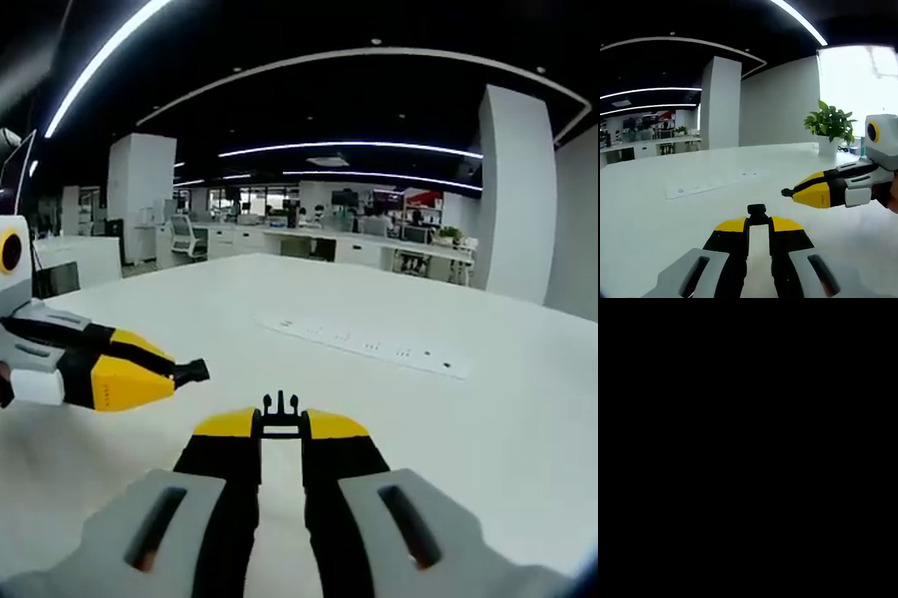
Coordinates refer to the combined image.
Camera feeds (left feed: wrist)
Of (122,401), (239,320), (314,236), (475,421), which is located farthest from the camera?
(314,236)

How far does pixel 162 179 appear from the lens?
3996 mm

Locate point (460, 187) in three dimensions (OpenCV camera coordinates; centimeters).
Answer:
(324.2, -218.8, 417.5)

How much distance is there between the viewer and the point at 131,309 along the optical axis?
0.378 metres

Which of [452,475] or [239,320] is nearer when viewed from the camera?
[452,475]

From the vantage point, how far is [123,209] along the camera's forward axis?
11.922 ft

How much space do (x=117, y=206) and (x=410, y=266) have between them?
4.950m

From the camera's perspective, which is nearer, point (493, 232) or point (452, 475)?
point (452, 475)

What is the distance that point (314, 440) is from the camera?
8.2 centimetres

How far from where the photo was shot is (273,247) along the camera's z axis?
2.610 meters

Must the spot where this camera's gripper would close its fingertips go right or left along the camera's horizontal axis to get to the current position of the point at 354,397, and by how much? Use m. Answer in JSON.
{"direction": "right", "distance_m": 0.049}

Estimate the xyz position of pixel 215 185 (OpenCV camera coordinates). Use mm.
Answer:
(-1556, -2129, 4451)

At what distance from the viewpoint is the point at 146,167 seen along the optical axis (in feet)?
12.033

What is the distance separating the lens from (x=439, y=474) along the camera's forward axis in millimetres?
137

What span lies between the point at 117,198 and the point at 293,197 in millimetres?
3243

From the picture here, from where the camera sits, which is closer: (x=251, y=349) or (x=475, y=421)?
(x=475, y=421)

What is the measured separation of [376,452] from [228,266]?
732mm

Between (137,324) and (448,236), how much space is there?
4.163 metres

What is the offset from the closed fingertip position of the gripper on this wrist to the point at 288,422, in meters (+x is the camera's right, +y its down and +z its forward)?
(-0.007, 0.005, -0.012)

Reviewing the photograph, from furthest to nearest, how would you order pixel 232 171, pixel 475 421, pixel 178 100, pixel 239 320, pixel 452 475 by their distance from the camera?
pixel 232 171
pixel 178 100
pixel 239 320
pixel 475 421
pixel 452 475

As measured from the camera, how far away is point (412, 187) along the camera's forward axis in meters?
4.525

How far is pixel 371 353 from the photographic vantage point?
12.22 inches

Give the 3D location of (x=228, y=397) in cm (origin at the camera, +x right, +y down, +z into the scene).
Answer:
(-6.1, 8.7, 21.6)

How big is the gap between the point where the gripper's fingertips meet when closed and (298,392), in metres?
0.107

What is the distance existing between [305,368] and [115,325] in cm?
28.1

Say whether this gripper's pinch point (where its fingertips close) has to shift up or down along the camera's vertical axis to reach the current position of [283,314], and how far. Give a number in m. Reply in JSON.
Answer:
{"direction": "up", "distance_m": 0.030}

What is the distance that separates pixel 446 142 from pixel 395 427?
457.8 cm
